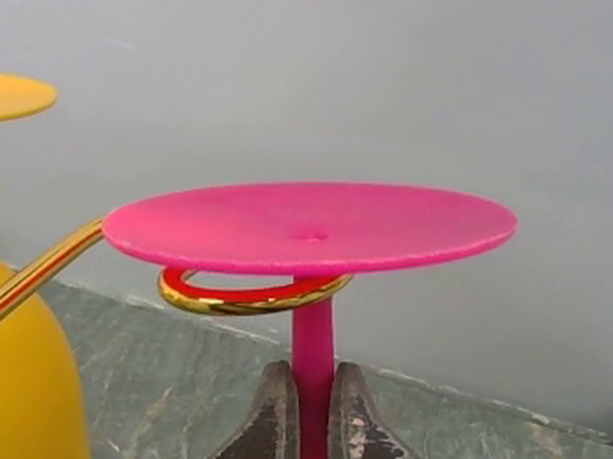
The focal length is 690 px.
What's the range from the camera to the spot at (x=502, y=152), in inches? 19.2 inches
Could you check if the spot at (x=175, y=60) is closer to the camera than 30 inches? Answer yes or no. yes
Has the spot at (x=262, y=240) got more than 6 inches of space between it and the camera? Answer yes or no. no
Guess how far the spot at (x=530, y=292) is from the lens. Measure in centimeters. 52.1 centimeters
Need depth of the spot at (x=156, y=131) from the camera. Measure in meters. 0.614 meters
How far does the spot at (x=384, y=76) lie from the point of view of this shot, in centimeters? 50.4 centimeters
